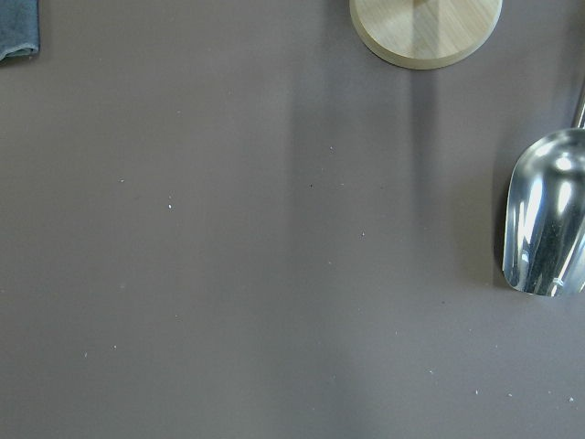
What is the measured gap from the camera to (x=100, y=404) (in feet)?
1.393

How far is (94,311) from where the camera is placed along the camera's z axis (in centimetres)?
43.8

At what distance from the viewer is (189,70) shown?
0.458 m

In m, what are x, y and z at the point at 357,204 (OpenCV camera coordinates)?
(0.063, -0.014, 0.416)

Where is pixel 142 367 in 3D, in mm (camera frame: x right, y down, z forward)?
(-152, 150, 424)

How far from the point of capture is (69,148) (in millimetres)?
465

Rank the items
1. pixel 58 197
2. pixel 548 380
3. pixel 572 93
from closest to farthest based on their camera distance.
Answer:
pixel 548 380 → pixel 572 93 → pixel 58 197

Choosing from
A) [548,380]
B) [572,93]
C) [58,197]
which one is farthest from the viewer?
[58,197]

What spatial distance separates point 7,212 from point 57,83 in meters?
0.154

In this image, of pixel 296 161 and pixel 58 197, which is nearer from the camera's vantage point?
pixel 296 161

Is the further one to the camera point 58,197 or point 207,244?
point 58,197

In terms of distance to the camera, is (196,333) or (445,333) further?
(196,333)

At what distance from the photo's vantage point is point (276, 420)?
400 millimetres

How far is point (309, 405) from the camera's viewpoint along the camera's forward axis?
0.398 metres

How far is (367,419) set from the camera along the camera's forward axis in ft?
1.280

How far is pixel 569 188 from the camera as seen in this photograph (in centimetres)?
36.9

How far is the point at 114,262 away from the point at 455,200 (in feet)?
1.147

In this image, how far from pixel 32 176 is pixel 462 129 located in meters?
0.459

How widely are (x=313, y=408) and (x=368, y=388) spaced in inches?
2.20

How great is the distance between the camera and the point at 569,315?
0.379 metres

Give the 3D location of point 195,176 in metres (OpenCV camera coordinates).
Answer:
(-0.103, -0.044, 0.442)

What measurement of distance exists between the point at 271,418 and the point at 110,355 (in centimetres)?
17.6

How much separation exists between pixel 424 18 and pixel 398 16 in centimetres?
2.6
